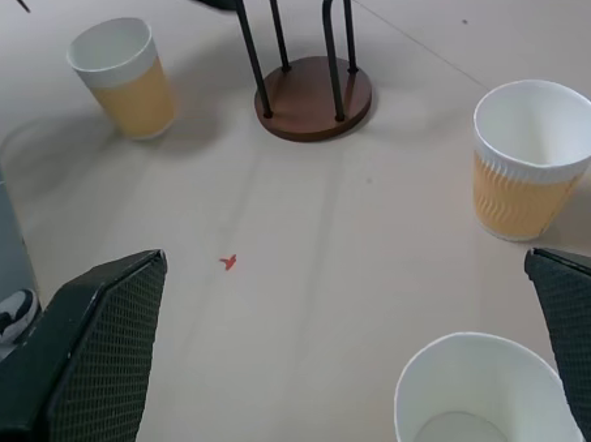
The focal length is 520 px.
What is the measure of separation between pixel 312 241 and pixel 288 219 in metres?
0.03

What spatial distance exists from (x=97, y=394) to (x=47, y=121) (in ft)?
1.60

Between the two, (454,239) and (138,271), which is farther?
(454,239)

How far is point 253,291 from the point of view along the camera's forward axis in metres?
0.35

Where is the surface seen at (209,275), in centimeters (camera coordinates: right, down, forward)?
(-6.0, 3.8, 35.9)

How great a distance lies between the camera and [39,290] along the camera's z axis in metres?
0.37

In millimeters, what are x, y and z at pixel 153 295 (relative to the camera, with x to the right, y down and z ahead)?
(-26, 14, 96)

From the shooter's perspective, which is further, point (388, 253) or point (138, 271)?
point (388, 253)

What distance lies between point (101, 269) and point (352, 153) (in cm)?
33.9

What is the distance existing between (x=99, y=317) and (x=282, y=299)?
10.78 inches

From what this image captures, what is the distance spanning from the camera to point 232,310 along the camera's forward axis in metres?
0.34

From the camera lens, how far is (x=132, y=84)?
408 millimetres

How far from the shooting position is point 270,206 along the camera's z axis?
389 millimetres

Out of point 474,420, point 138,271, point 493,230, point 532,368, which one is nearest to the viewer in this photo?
point 138,271

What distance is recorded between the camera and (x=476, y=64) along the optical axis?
0.45m

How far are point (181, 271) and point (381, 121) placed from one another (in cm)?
20.2

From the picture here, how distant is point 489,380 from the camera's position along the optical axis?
0.793ft

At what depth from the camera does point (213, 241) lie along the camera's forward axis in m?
0.38

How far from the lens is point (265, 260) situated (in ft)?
1.19

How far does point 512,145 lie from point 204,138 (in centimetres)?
24.8

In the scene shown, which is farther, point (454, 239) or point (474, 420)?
point (454, 239)

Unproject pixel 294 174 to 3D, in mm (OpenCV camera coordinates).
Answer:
(-1, -37, 406)

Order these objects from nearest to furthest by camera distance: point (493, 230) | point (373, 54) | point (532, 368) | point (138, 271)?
1. point (138, 271)
2. point (532, 368)
3. point (493, 230)
4. point (373, 54)
